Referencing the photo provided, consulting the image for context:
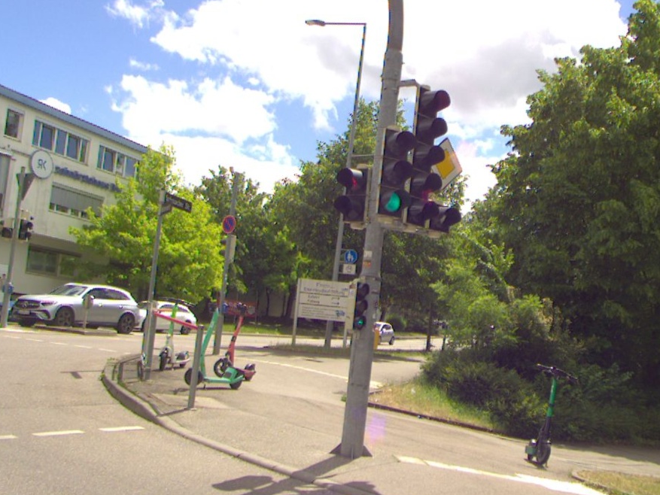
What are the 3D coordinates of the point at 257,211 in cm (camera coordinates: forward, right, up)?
(5448, -509, 242)

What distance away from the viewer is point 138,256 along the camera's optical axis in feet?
135

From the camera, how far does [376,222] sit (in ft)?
24.2

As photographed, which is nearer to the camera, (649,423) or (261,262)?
(649,423)

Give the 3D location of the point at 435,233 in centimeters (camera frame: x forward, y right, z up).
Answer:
(756, 109, 13)

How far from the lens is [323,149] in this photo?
82.4 ft

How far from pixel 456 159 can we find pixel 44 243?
129 ft

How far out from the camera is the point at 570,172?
21.7 meters

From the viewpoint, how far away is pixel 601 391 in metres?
18.8

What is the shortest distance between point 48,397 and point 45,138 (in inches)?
1592

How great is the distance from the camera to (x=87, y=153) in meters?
44.7

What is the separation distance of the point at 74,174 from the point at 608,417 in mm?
34091

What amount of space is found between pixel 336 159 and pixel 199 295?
22899 millimetres

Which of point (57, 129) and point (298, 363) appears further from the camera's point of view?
point (57, 129)

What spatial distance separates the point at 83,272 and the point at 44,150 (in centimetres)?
668

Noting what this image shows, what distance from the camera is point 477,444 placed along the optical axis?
36.2ft

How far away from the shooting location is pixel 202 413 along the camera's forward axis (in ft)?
28.8

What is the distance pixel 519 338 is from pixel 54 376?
10.8m

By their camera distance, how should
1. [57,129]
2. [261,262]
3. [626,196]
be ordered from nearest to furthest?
[626,196], [57,129], [261,262]

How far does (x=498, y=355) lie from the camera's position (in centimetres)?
1811

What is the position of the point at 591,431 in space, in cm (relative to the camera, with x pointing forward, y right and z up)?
(1763, 646, -437)

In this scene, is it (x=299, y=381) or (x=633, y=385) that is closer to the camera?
(x=299, y=381)

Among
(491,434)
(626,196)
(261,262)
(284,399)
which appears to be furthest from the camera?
(261,262)
